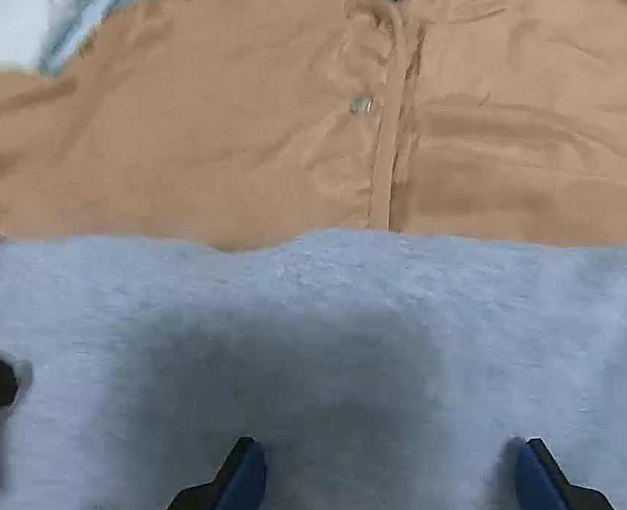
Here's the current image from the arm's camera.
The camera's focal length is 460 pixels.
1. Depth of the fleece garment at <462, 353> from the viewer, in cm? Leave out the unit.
10.3
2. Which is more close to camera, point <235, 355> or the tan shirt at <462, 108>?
point <235, 355>
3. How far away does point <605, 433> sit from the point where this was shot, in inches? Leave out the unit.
3.3
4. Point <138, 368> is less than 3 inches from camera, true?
nope
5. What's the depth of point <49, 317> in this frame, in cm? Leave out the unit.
14.2
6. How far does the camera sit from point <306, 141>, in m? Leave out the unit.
0.198
